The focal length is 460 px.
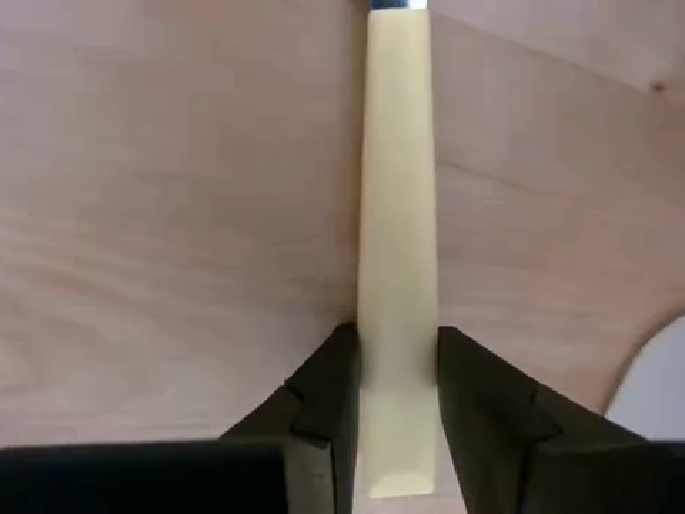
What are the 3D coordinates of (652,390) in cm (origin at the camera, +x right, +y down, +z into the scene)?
(7.8, 3.4, 11.4)

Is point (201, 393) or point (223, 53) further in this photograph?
point (201, 393)

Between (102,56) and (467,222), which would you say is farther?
(467,222)

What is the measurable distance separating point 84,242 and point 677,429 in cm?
14.9

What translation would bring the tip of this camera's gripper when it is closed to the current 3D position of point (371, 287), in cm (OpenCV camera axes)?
(-0.6, -1.5, -2.2)

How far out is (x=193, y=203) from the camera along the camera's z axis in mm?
77

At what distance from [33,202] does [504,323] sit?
0.089m

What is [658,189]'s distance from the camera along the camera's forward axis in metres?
0.088

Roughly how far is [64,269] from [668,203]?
11.3cm

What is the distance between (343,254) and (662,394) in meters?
0.094

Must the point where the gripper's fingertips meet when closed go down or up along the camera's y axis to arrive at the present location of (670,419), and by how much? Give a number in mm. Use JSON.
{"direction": "down", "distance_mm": 23}

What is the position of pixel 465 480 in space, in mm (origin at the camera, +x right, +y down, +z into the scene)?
(23, 41, 83)

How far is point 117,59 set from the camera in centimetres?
6.6

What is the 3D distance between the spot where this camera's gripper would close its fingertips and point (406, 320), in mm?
21

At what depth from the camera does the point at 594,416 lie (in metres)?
0.062

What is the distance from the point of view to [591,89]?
3.06 inches

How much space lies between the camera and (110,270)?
0.262 feet

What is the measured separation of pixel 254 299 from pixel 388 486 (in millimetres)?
50

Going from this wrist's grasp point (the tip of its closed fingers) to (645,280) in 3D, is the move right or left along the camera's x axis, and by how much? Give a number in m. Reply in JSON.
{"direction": "right", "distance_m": 0.053}

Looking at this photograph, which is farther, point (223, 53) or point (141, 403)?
point (141, 403)

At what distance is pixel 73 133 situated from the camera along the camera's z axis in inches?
2.74

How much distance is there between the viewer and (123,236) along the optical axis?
7.8 centimetres

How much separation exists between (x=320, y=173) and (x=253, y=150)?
0.038ft

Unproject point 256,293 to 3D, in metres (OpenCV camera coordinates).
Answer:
(-0.016, 0.007, 0.086)

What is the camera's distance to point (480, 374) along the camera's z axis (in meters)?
0.078
